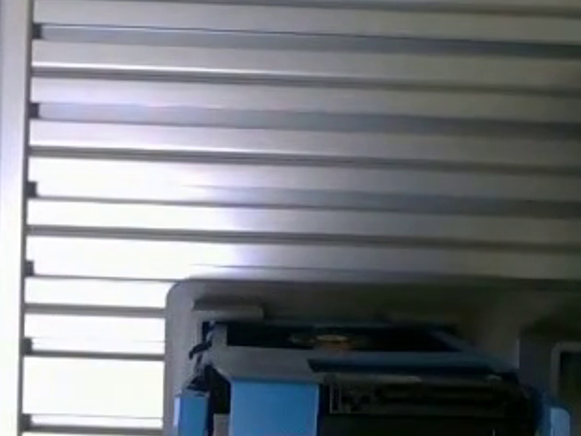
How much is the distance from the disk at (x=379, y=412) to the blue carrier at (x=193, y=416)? 0.056 m
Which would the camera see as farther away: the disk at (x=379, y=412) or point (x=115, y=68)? Point (x=115, y=68)
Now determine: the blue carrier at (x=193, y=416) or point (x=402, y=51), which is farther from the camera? Point (x=402, y=51)
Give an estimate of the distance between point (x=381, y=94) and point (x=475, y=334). 0.130 m
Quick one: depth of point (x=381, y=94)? 0.381 m
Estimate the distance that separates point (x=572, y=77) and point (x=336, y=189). 0.132 m
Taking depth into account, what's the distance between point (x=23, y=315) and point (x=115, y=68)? 0.134 m
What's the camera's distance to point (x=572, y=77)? 0.389 m
